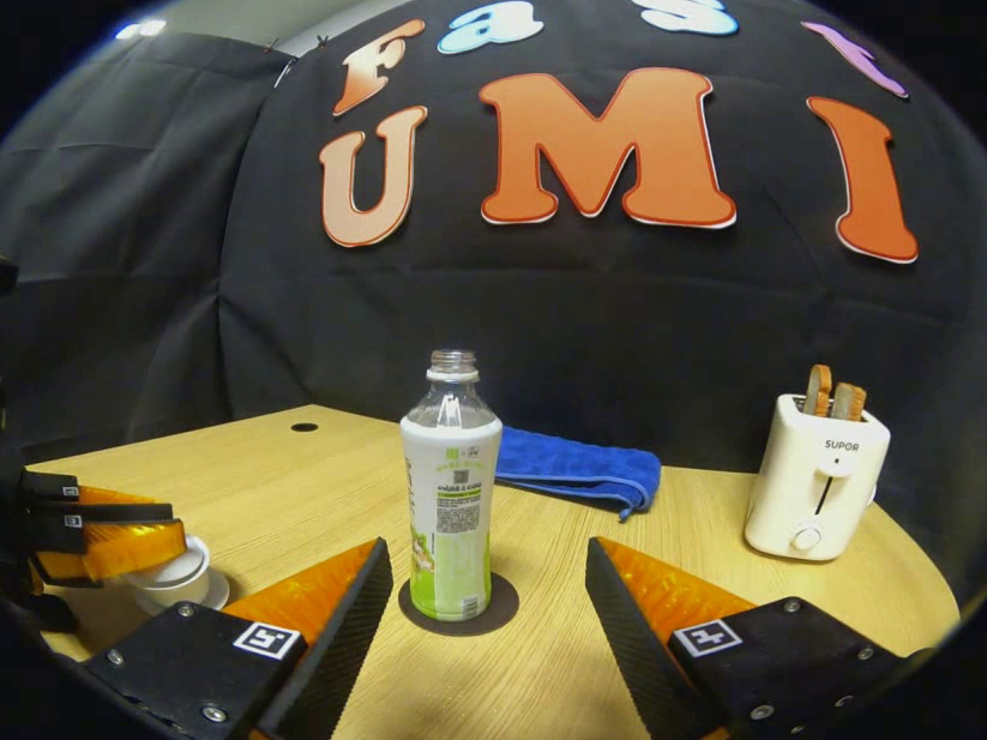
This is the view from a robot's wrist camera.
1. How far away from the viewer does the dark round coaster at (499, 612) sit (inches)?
9.6
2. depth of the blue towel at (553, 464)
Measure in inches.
18.9
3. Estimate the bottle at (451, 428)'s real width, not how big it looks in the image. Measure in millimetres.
49
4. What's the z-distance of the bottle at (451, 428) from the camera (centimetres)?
19.9
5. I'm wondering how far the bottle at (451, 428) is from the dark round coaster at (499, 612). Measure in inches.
7.1
